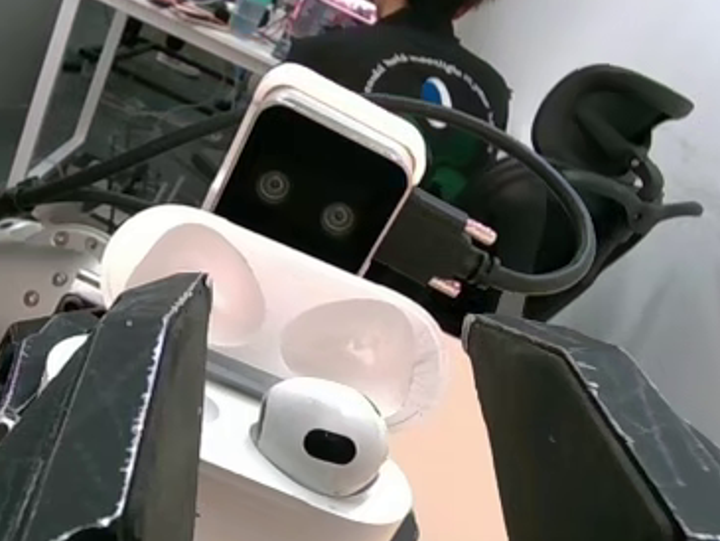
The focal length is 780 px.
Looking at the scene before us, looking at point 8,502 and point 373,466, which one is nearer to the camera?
point 8,502

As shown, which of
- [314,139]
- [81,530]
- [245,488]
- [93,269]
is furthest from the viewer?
[93,269]

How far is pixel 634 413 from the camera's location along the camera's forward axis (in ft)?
0.233

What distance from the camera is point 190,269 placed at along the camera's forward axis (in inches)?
4.72

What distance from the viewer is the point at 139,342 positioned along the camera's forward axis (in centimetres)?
7.0

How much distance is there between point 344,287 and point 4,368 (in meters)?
0.053

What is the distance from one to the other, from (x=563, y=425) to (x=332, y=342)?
5.2 cm

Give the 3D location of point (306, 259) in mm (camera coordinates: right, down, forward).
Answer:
(-9, -2, 123)

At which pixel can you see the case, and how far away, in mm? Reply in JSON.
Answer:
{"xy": [245, 504], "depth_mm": 110}

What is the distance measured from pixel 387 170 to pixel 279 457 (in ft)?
0.287

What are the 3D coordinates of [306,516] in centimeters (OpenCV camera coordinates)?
(-0.8, 3.5, 11.1)

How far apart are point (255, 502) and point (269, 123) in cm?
9.3

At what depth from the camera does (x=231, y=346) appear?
0.122 m

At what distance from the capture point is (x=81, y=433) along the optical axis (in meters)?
0.060

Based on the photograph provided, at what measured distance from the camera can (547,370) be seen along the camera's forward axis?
8.0 cm

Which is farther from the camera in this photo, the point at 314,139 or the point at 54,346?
the point at 314,139

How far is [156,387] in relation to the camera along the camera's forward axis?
0.215ft

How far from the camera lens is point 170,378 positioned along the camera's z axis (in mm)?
68
